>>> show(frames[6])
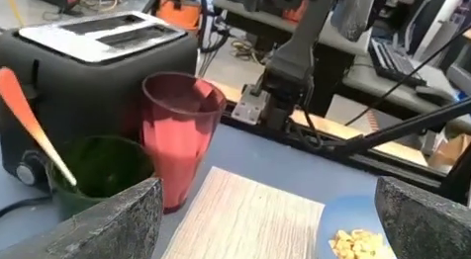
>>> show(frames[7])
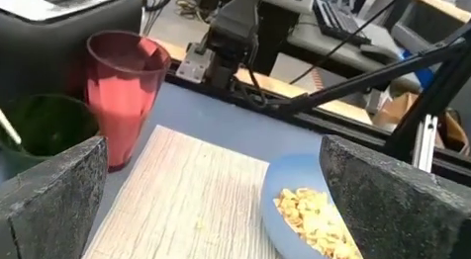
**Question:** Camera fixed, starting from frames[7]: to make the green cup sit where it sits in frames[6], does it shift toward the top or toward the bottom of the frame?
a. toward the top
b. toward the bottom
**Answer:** b

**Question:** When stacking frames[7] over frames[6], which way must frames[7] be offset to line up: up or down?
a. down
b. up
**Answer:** a

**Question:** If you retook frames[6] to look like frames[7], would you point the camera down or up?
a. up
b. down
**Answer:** b

